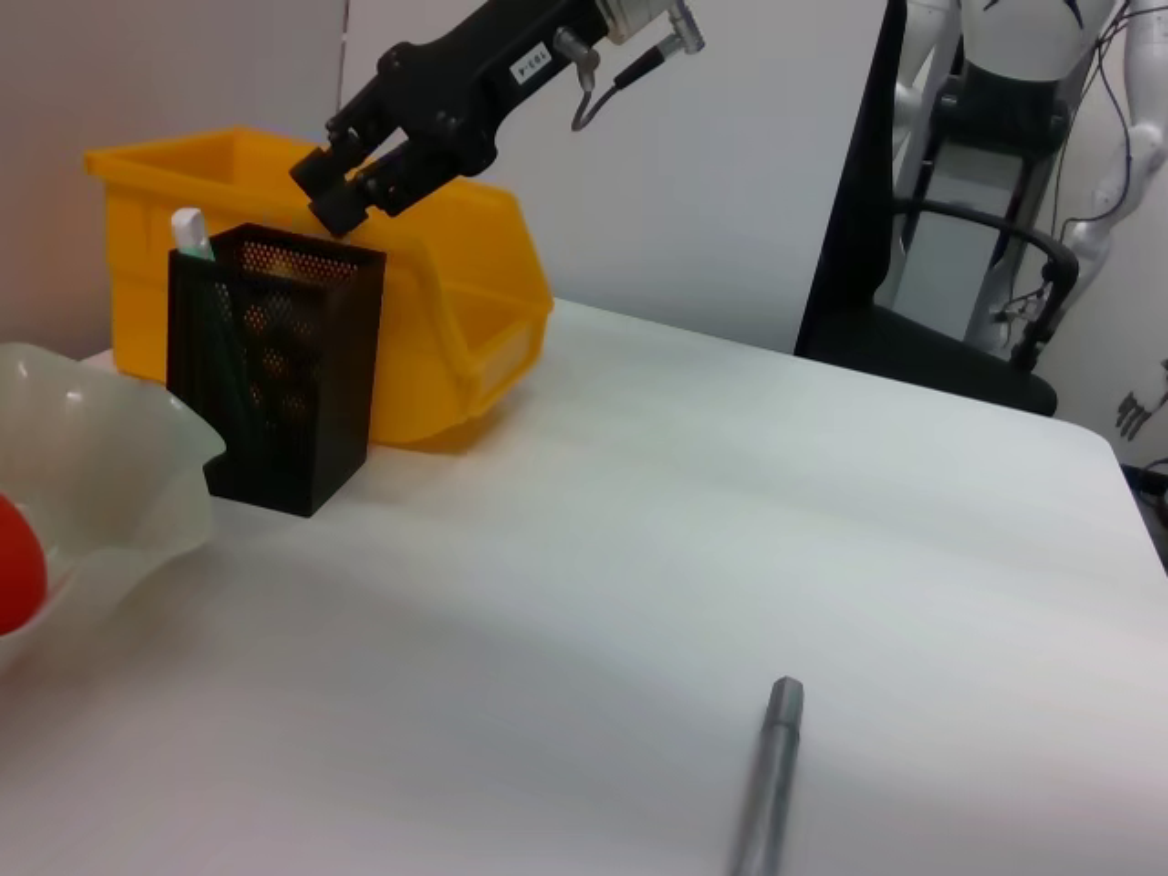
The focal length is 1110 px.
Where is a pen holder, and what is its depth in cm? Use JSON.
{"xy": [274, 323], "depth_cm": 46.8}
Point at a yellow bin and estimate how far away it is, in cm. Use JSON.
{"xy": [468, 300], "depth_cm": 65.7}
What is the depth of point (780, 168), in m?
0.849
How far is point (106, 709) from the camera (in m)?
0.367
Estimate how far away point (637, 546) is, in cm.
52.7
